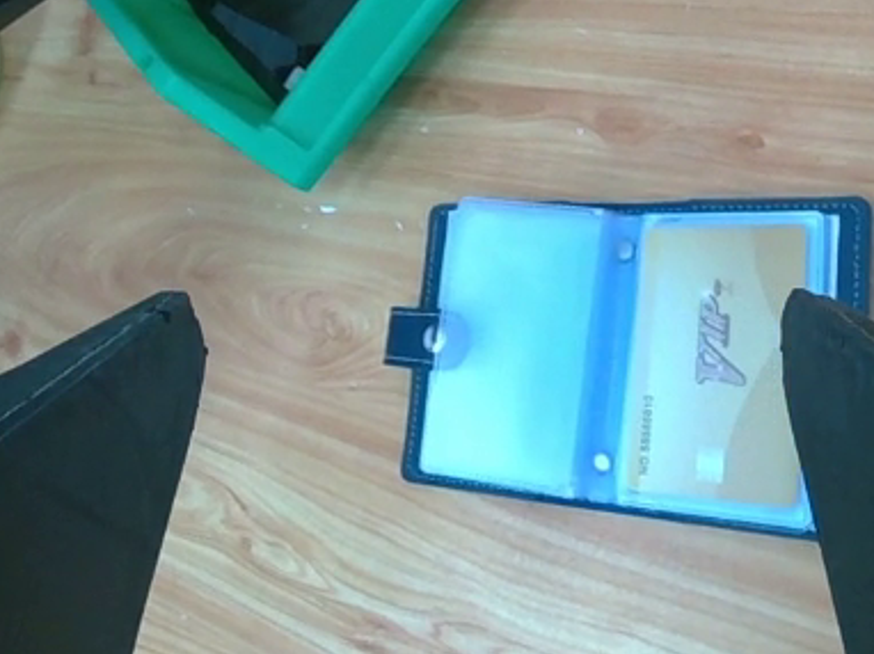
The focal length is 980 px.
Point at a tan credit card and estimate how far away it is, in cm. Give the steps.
Position in the image: (710, 440)
Edge pixels: (711, 498), (719, 228)
Span in pixels = √((719 - 711)² + (498 - 228)²) = 270 px
Physical span ≈ 8.4 cm
Distance from the camera = focal length × physical span / span in pixels = 980 × 8.4 / 270 = 30.5 cm
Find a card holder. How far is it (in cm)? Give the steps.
Position in the image: (589, 405)
Edge pixels: (602, 509), (644, 203)
Span in pixels = √((644 - 602)² + (509 - 203)²) = 309 px
Physical span ≈ 10.1 cm
Distance from the camera = focal length × physical span / span in pixels = 980 × 10.1 / 309 = 32.0 cm
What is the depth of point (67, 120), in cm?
51.3
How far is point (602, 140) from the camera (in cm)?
35.7
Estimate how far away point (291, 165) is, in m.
0.378
